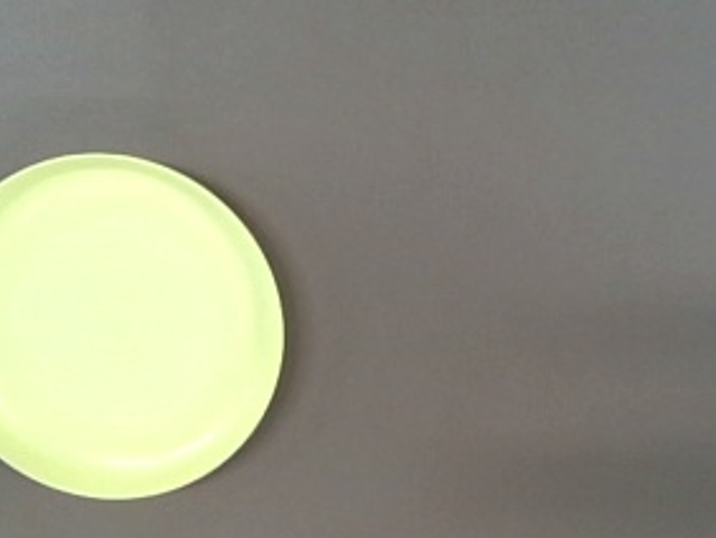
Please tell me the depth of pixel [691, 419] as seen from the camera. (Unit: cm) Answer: The image puts pixel [691, 419] at a depth of 53.9 centimeters.
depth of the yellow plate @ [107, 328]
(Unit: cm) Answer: Seen from the camera, the yellow plate @ [107, 328] lies at a depth of 52.3 centimeters.
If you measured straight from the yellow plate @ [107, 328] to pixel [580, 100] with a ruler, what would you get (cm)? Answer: As the crow flies, the yellow plate @ [107, 328] to pixel [580, 100] is 27.4 centimeters.
